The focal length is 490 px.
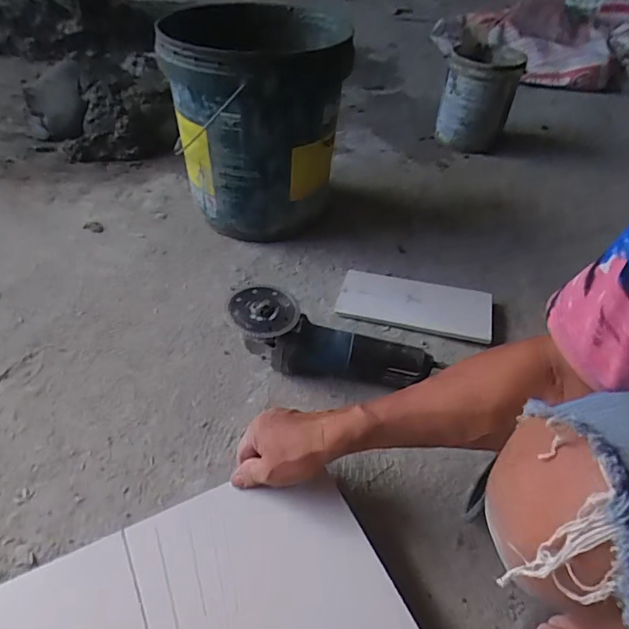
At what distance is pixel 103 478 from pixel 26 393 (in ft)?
0.545

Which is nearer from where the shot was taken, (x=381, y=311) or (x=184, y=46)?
(x=184, y=46)

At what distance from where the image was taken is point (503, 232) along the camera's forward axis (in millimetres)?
969

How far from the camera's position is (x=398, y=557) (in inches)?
20.91

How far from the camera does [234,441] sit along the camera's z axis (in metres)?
0.609

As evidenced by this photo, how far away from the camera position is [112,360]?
0.679 meters

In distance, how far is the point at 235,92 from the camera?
679 millimetres

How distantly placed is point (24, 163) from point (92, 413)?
69.7 cm

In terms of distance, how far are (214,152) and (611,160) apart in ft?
3.190

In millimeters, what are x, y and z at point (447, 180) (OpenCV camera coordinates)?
(295, -297, 1089)

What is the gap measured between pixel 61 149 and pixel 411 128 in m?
0.835

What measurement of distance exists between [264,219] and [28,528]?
0.561 m

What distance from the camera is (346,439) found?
46.7 cm

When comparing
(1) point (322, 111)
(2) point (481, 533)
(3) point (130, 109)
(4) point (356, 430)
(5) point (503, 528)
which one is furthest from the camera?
(3) point (130, 109)

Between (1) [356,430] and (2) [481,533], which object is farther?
(2) [481,533]

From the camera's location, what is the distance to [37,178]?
995 millimetres

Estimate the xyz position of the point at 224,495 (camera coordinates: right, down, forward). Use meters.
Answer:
(-0.095, 0.192, 0.519)

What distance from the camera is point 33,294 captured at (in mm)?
759

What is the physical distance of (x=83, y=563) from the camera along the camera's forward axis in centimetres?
46.7

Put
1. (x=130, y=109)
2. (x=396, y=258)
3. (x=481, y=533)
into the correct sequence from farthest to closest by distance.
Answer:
(x=130, y=109) > (x=396, y=258) > (x=481, y=533)

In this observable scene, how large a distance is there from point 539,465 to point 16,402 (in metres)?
0.616

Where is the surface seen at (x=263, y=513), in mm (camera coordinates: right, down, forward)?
(-53, 206, 509)

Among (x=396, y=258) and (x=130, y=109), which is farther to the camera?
(x=130, y=109)
